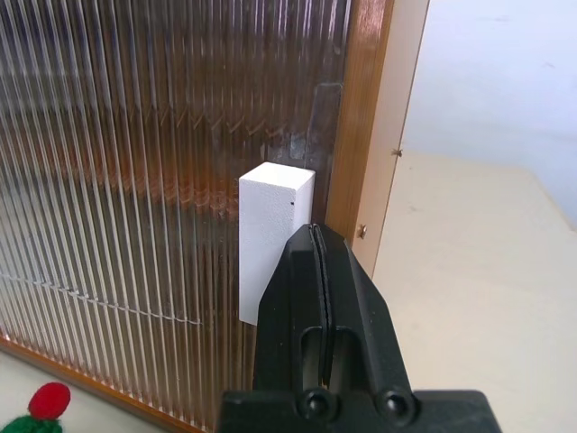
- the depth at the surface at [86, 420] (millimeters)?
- roughly 189 mm
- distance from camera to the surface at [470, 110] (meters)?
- roughly 0.63 m
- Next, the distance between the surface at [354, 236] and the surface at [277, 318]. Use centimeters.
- roughly 5 cm
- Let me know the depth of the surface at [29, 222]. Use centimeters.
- roughly 17 cm
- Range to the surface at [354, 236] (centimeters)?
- roughly 11 cm
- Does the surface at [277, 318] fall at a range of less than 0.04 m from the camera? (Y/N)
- N
